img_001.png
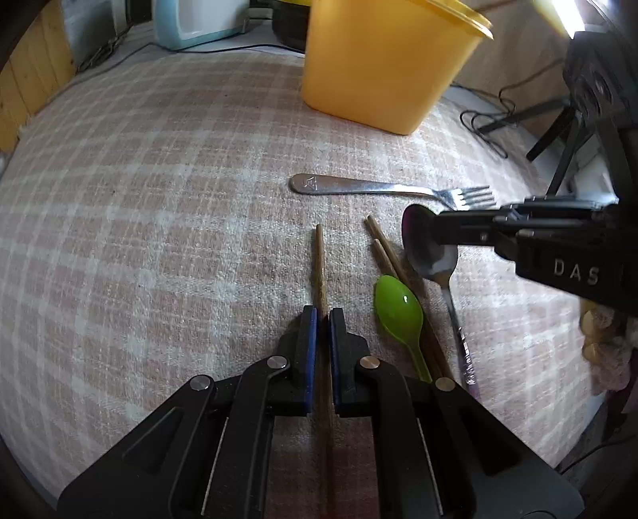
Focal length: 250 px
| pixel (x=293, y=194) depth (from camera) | 0.155m |
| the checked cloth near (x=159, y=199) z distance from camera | 0.134m |
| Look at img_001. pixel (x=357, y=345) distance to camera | 0.091m |
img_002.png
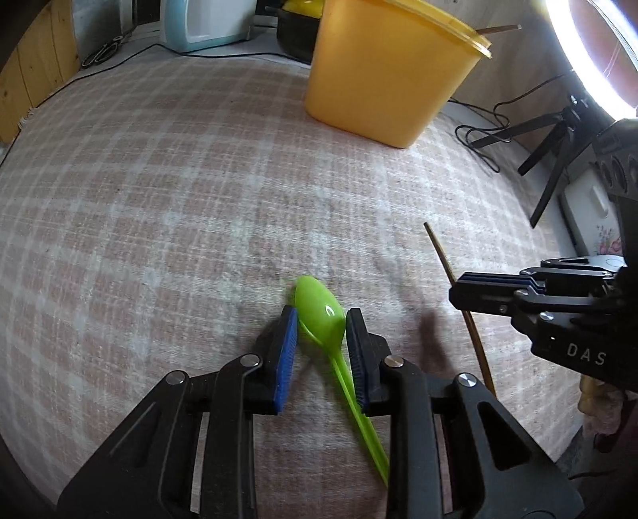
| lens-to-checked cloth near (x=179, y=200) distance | 0.140m |
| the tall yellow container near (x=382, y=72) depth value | 0.146m |
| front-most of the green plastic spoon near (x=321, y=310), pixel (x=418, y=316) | the green plastic spoon near (x=321, y=310) |
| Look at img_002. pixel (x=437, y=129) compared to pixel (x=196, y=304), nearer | pixel (x=196, y=304) |
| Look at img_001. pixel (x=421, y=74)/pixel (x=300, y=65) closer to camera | pixel (x=421, y=74) |
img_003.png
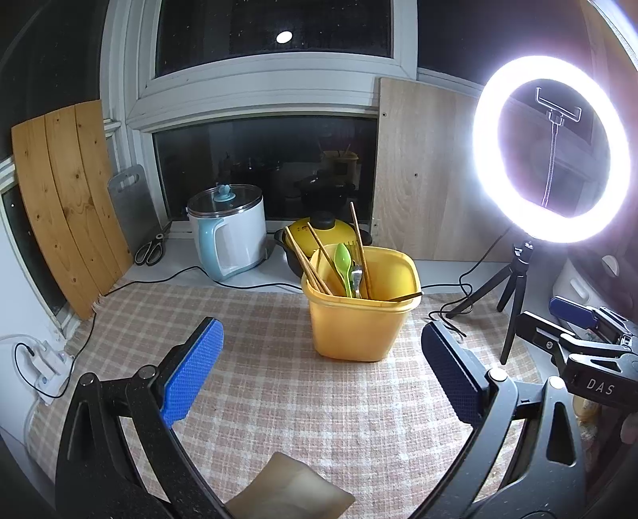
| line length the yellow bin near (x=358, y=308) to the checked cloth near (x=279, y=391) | 0.168m |
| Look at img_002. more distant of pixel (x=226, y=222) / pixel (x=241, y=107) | pixel (x=241, y=107) |
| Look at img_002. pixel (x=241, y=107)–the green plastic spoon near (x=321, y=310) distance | 0.193m |
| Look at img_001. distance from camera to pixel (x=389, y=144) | 0.197m |
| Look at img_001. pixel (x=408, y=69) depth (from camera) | 0.137m |
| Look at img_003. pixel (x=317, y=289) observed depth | 0.295m |
